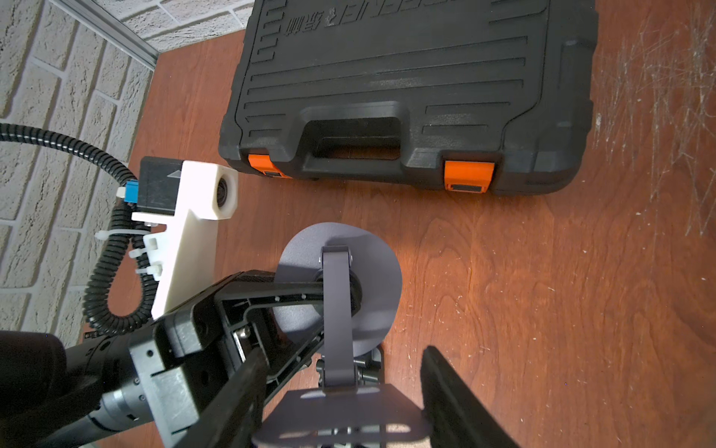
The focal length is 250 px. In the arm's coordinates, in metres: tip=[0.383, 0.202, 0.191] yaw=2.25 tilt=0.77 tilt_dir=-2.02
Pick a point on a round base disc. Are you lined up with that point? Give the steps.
Round base disc: pixel (376, 325)
Where the gripper would land, going straight down: (391, 329)
Error right in the picture ≈ -0.009 m
Error up in the picture ≈ 0.002 m
Picture right, in the arm's axes = (cos(yaw), sin(yaw)) = (cos(2.25), sin(2.25)) = (-0.628, 0.778)
Picture up, in the arm's axes = (-sin(yaw), cos(yaw)) = (-0.778, -0.628)
Move = error right · picture right + error up · picture up = -0.009 · (-0.628, 0.778) + 0.002 · (-0.778, -0.628) = (0.004, -0.008) m
Target = tip + move = (0.383, 0.202) + (0.004, -0.008) = (0.387, 0.194) m
Length of the move = √(0.004² + (-0.008)²) = 0.009 m
Lined up (within 0.02 m)? 0.009 < 0.02, so yes
